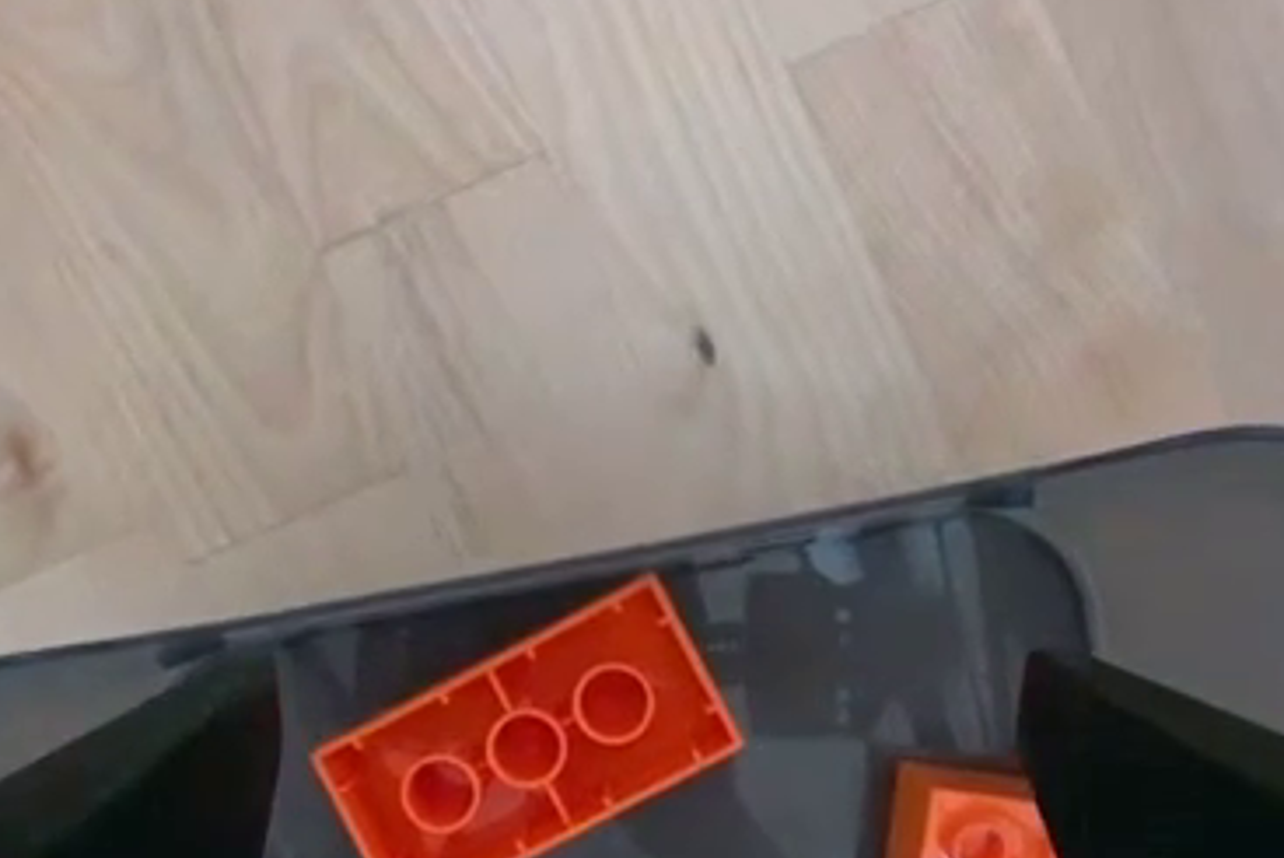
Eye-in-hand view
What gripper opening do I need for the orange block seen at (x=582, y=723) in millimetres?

It measures about 31 millimeters.

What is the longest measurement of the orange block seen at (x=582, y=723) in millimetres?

61 millimeters.

